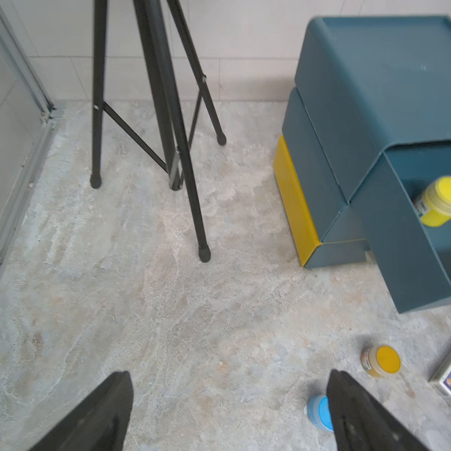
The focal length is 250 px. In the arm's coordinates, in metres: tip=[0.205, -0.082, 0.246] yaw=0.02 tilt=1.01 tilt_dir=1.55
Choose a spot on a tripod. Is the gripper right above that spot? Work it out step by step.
Tripod: pixel (177, 117)
Where the gripper would land: (219, 390)
Gap right in the image ≈ -0.051 m
Gap up in the image ≈ 0.224 m
Image right, in the arm's axes = (cos(yaw), sin(yaw)) = (cos(0.02), sin(0.02)) = (1.000, 0.020)
Image up, in the arm's axes = (-sin(yaw), cos(yaw)) = (-0.020, 1.000)
Move = gap right · image right + gap up · image up = -0.051 · (1.000, 0.020) + 0.224 · (-0.020, 1.000) = (-0.055, 0.223) m
New position = tip + move = (0.205, -0.082) + (-0.055, 0.223) = (0.150, 0.141) m
Distance to move = √((-0.055)² + 0.223²) = 0.230 m
Lined up (within 0.02 m)? 0.230 ≥ 0.02, so no
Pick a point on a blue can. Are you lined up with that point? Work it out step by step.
Blue can: pixel (320, 412)
Where the gripper would land: (219, 390)
Gap right in the image ≈ 0.109 m
Gap up in the image ≈ -0.020 m
Image right, in the arm's axes = (cos(yaw), sin(yaw)) = (cos(0.02), sin(0.02)) = (1.000, 0.020)
Image up, in the arm's axes = (-sin(yaw), cos(yaw)) = (-0.020, 1.000)
Move = gap right · image right + gap up · image up = 0.109 · (1.000, 0.020) + (-0.020) · (-0.020, 1.000) = (0.109, -0.018) m
New position = tip + move = (0.205, -0.082) + (0.109, -0.018) = (0.314, -0.100) m
Distance to move = √(0.109² + (-0.018)²) = 0.110 m
Lined up (within 0.02 m)? 0.110 ≥ 0.02, so no
